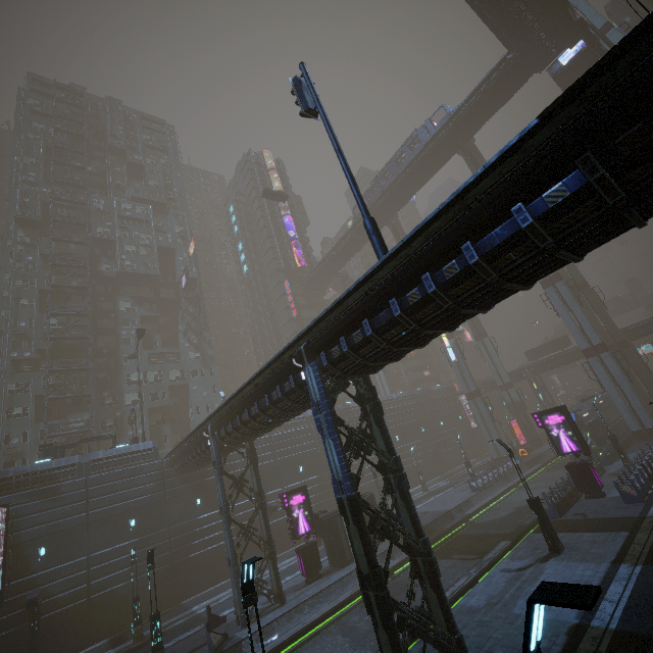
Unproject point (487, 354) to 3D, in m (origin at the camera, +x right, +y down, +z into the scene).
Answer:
(27.22, 4.75, 55.31)

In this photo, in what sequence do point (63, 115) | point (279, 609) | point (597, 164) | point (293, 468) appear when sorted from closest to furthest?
1. point (597, 164)
2. point (279, 609)
3. point (293, 468)
4. point (63, 115)

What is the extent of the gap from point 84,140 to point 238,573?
240 ft

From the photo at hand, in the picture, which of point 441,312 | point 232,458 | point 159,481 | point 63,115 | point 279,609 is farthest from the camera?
point 63,115

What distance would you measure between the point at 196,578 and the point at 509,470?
114 ft

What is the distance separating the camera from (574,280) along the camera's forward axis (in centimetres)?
4588

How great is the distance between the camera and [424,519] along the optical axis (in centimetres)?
2964

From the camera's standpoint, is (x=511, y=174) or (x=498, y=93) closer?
(x=511, y=174)

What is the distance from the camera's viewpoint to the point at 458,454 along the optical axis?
5697cm

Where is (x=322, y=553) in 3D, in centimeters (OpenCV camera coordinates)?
(-32, 2035, 2927)

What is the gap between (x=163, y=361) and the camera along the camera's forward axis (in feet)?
166

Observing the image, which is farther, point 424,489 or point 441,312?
point 424,489

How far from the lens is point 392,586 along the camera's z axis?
832 inches

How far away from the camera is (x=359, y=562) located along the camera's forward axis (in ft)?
37.0

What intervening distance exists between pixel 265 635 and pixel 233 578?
346 centimetres

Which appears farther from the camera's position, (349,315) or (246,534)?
(246,534)

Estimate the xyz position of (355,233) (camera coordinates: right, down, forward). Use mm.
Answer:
(5096, -16361, 57219)

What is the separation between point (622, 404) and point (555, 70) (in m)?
39.2

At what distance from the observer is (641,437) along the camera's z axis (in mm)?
32531

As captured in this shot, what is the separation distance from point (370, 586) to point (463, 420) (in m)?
57.8

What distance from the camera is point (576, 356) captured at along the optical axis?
170ft

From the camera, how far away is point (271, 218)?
7738 cm

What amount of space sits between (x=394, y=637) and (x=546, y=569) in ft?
31.4
